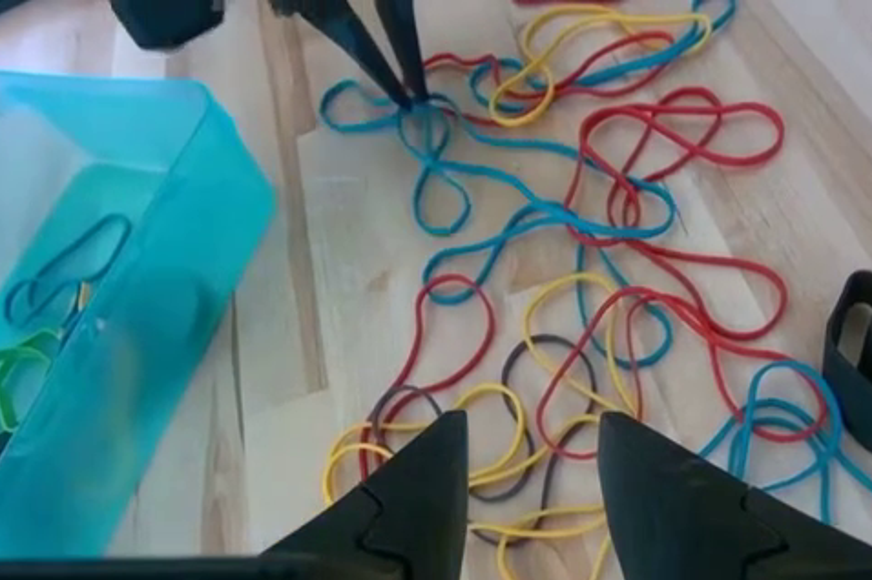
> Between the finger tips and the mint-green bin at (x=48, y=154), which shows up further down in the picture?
the finger tips
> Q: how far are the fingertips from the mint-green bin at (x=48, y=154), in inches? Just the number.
15.6
